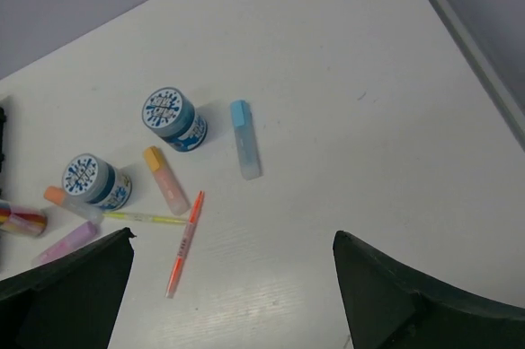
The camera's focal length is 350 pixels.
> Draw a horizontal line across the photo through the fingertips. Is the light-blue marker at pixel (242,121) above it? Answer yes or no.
yes
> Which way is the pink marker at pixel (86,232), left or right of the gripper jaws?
left
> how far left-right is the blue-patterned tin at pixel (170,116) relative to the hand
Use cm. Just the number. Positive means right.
-9.1
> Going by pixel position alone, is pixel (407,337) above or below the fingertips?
below
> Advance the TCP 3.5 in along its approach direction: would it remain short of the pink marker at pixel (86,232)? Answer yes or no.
yes
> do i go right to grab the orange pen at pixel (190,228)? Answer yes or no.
no
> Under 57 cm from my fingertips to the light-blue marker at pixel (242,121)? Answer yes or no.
yes
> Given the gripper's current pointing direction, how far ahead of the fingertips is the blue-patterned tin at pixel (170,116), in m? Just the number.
0.283
